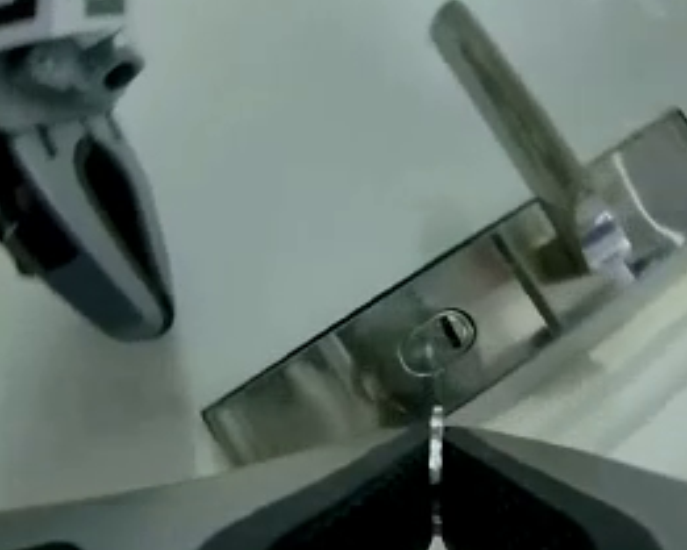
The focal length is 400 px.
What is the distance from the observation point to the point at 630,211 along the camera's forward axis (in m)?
0.170

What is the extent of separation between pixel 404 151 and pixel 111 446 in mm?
236

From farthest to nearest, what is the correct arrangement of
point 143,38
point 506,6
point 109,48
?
1. point 143,38
2. point 506,6
3. point 109,48

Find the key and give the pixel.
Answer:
[435,435]

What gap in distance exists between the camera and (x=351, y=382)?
0.630ft

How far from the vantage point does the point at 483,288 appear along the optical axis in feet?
0.597

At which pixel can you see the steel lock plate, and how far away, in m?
[301, 382], 0.197 m

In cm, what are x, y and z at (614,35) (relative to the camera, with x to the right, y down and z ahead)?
(16.1, -14.9, 18.1)

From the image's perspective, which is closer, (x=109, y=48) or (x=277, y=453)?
(x=109, y=48)

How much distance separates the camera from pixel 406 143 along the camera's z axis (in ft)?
0.660

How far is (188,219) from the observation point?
22.1cm

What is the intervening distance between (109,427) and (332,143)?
0.207 meters

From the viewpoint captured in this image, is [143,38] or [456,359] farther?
[143,38]

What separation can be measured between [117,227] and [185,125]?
0.246 feet

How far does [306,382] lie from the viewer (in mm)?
197

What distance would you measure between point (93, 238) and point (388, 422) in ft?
0.495

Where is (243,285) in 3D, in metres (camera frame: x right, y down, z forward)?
(-0.052, 0.006, 0.212)

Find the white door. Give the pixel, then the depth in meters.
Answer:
(280,53), 0.220 meters

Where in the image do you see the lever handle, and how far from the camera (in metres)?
(509, 127), 0.134 metres

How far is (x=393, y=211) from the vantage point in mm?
200

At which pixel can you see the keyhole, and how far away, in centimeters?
(427, 346), 18.5 centimeters

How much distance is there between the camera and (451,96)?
0.199 metres
